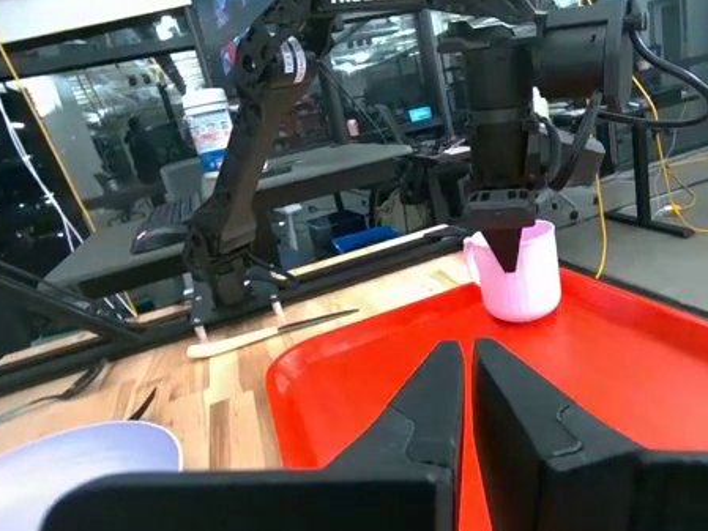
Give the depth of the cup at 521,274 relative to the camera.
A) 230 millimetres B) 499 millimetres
B
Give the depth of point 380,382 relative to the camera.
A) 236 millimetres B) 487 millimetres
B
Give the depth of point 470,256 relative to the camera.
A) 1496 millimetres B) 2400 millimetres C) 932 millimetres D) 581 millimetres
D
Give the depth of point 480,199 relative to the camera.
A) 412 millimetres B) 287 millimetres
A
